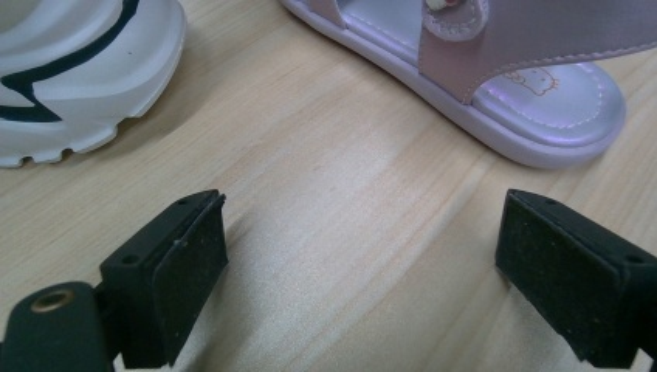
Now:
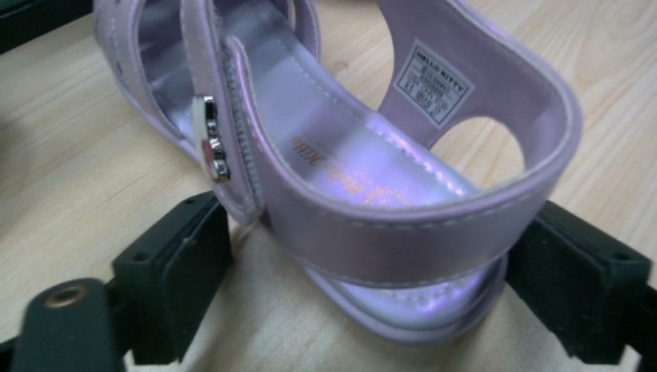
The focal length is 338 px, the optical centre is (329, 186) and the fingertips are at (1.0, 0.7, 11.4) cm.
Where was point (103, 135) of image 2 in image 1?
[262, 35]
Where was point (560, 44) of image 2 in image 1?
out of view
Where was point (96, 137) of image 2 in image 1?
[257, 36]
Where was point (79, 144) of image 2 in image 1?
[244, 41]
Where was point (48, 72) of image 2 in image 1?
out of view
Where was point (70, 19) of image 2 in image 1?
out of view
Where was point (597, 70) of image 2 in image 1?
out of view
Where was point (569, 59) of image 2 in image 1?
out of view
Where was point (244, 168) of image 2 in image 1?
out of view
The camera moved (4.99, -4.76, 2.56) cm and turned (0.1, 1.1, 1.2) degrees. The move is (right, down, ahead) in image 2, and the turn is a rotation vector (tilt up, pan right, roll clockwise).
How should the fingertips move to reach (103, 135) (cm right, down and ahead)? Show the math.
Same point in image 1: (262, 35)
Lens distortion: small
With the camera's turn undone = (262, 35) rotated by (-0.1, -1.1, -1.2) degrees = (252, 37)
Shift in x = 252 − 103 = 149 px
Pixels from centre = 252 − 329 = -77 px
Depth = (focal length × move right − pixels from centre × move ahead) / shift = (338 × 4.99 − (-77) × 2.56) / 149 = (1686.62 − (-197.12)) / 149 = 1883.74 / 149 = 12.6 cm
Right of the camera = (x − centre x) × depth / focal length = (103 − 329) × 12.6 / 338 = -8.4 cm
Down from the camera = (y − centre y) × depth / focal length = (135 − 186) × 12.6 / 338 = -1.9 cm
Offset = (right, down, depth) − fingertips = (-8.4, -1.9, 12.6) − (1.0, 0.7, 11.4) = (-9.4, -2.6, 1.2) cm
Would the fingertips close on that exact spot? no
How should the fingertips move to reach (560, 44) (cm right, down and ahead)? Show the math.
Same point in image 1: out of view, so can't triangulate
Depth by eye ≈ 15.0 cm
Right of the camera ≈ 10.4 cm
Down from the camera ≈ -6.4 cm
Offset = (right, down, depth) − fingertips = (10.4, -6.4, 15.0) − (1.0, 0.7, 11.4) = (9.4, -7.1, 3.6) cm
Would the fingertips close on that exact spot? no
